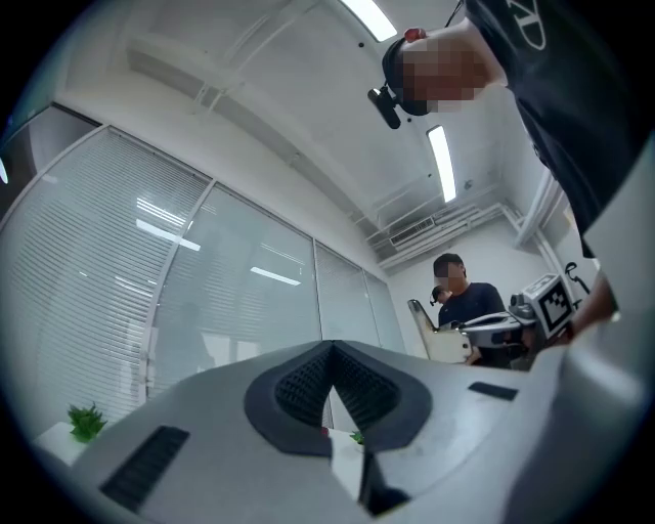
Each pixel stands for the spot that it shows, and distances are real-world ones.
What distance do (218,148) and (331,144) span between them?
1.48 meters

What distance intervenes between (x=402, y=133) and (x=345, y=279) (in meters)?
2.31

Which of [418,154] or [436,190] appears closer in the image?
[418,154]

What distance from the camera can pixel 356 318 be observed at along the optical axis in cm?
175.2

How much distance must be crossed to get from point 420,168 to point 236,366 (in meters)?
3.20

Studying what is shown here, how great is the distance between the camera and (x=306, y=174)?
237.2 centimetres

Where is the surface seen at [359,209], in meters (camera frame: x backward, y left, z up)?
(-2.871, -0.612, 1.014)

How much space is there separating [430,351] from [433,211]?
12.414 ft

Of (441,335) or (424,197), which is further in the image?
(424,197)

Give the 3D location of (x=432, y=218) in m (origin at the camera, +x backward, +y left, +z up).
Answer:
(-2.655, -2.058, 0.851)

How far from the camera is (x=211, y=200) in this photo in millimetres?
975

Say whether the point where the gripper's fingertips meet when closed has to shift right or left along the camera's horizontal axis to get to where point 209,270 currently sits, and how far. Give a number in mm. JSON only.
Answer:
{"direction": "left", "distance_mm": 714}

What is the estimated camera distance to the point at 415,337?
2.58 metres

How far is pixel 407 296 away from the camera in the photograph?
3.10 m

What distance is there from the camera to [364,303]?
6.837ft

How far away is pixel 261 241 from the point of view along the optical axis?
1.22m

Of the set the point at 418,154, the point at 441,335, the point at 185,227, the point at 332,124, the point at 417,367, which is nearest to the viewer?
the point at 417,367

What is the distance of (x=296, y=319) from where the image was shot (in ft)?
3.68

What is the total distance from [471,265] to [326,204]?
3.19 m

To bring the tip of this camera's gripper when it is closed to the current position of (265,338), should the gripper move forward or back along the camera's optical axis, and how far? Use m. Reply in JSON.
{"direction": "forward", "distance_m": 0.761}

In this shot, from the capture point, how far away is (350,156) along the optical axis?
2072mm

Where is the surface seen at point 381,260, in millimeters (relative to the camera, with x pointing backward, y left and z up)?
(-3673, -1304, 25)

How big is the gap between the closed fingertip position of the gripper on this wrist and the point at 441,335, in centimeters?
19.3

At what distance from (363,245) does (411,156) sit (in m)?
1.92

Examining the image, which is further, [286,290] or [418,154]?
[418,154]

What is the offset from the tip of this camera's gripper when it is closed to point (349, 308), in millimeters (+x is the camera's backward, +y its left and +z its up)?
(-1624, -240, -493)

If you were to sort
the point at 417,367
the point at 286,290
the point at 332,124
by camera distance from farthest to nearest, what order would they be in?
the point at 332,124
the point at 286,290
the point at 417,367
